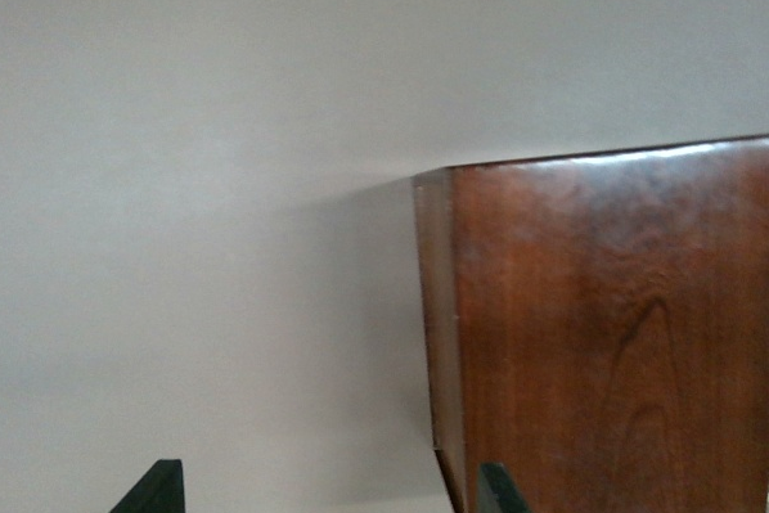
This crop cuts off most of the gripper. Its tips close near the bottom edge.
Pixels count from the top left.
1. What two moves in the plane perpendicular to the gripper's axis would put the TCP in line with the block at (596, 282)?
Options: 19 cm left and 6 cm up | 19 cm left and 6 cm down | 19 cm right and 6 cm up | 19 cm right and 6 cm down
19 cm right and 6 cm up
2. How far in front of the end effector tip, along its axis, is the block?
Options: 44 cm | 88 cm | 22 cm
22 cm
